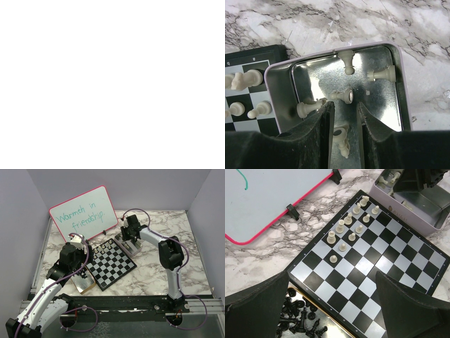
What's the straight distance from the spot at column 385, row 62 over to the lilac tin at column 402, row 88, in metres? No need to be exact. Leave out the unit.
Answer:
0.04
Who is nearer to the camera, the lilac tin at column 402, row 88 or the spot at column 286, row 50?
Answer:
lilac tin at column 402, row 88
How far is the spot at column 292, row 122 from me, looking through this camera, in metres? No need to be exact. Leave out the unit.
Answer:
0.17
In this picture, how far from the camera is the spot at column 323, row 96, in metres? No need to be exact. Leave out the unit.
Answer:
0.18
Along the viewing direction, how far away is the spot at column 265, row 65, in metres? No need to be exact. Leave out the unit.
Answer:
0.17
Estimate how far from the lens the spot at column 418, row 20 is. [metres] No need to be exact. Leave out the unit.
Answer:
0.15
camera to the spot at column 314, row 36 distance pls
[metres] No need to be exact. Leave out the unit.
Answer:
0.17
